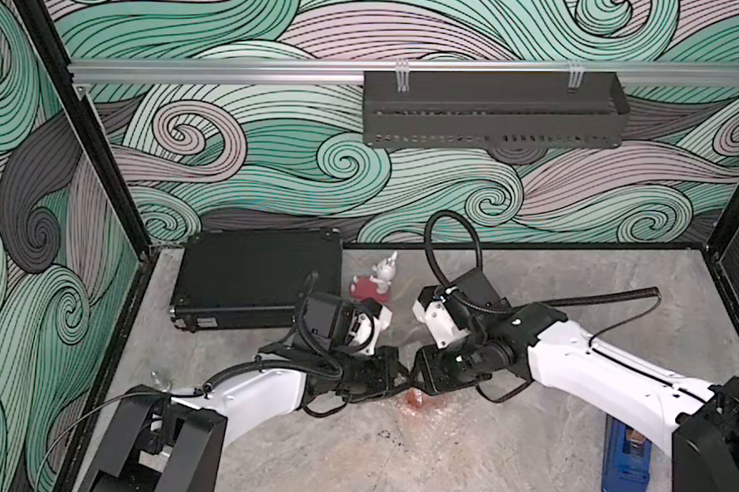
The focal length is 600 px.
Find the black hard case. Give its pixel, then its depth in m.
(221, 282), 1.163 m
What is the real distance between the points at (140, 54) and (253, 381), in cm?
65.1
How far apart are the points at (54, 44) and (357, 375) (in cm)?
69.3
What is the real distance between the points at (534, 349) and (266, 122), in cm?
67.2
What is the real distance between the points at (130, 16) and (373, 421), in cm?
73.4
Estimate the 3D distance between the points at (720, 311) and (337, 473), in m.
0.766
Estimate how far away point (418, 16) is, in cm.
90.8
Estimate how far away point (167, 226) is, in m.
1.243
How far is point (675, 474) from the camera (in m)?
0.512
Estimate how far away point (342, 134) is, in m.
1.081
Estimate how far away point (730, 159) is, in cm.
112.2
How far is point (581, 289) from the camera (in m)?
1.164
